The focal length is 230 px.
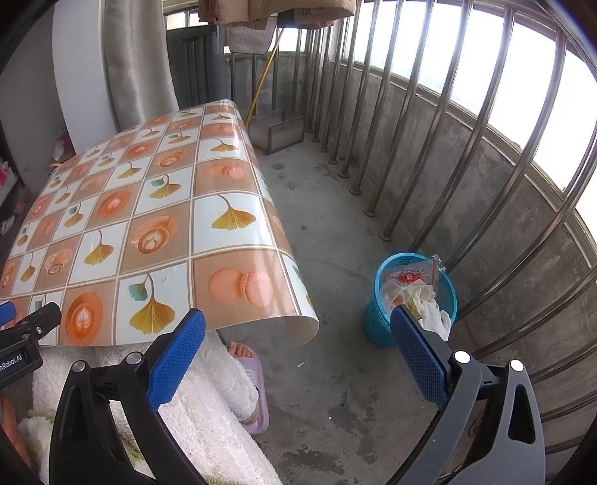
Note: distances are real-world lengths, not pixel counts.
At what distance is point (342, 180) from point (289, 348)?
0.879 m

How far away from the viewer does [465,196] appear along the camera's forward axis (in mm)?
604

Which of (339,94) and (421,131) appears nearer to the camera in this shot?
(421,131)

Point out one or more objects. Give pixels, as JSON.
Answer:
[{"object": "blue plastic mesh basket", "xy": [377, 320]}, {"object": "red-printed clear wrapper", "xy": [407, 277]}]

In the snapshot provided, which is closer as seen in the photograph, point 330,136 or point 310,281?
point 310,281

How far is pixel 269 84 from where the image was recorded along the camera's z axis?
53.71 inches

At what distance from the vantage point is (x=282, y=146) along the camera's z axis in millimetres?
1316

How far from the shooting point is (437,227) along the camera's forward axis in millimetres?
760

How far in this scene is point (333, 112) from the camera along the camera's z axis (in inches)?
45.32

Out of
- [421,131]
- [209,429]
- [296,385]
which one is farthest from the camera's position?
[421,131]

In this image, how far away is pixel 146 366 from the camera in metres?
0.061

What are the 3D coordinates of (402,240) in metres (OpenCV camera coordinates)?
(0.457, -0.029, 0.921)

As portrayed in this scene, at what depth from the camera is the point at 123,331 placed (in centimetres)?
16.7

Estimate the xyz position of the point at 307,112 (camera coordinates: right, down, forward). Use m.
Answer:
(0.080, -0.968, 1.459)

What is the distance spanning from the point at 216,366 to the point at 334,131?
127.0 cm

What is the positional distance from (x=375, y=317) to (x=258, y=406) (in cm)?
38.3

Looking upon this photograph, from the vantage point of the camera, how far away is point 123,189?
30.6 centimetres

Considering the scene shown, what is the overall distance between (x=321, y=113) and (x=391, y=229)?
0.904 m
